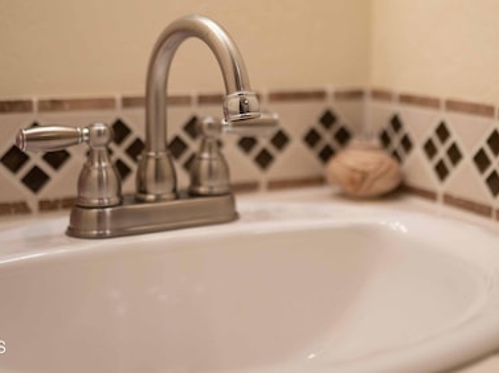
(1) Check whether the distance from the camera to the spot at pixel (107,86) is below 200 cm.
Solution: yes
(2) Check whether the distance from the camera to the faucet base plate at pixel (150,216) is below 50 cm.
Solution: no
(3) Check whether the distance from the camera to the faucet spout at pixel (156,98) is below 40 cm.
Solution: no
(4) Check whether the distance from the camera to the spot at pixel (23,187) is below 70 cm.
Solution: no
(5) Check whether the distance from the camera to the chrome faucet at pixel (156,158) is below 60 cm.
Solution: no
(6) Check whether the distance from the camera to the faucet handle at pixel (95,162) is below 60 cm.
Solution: no
